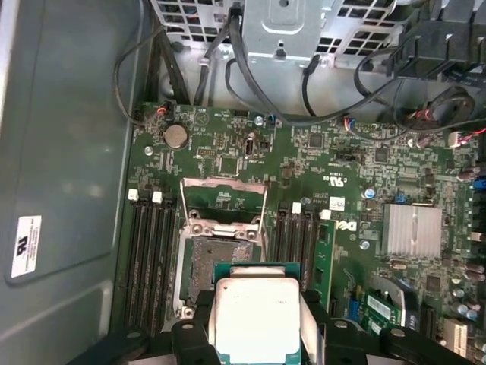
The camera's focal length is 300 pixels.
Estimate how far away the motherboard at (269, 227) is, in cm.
25.7
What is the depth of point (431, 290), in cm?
25.4
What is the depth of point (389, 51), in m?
0.254
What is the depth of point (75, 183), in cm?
19.2
